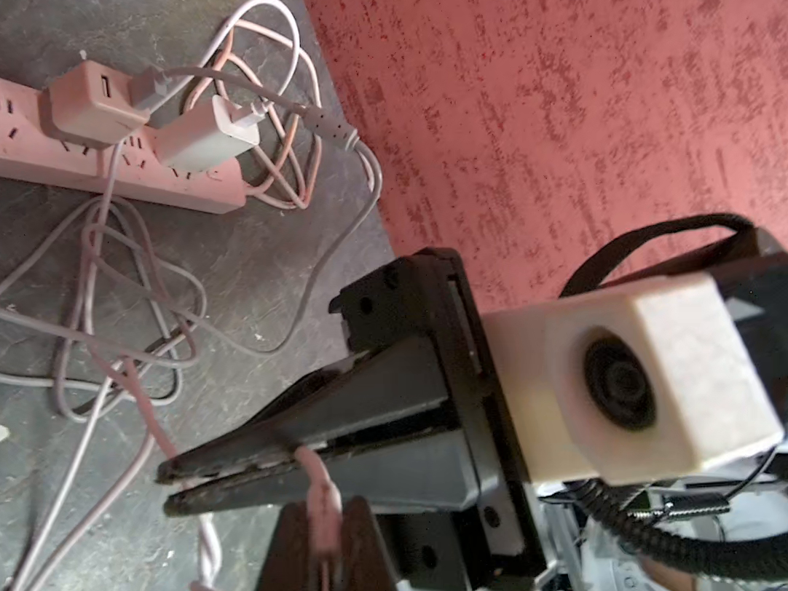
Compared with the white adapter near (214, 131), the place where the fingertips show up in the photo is lower.
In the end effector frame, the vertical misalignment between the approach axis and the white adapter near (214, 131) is 0.6 centimetres up.
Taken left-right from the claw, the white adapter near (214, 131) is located 7.1 centimetres to the left.
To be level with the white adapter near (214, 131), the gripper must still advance 25.8 centimetres.
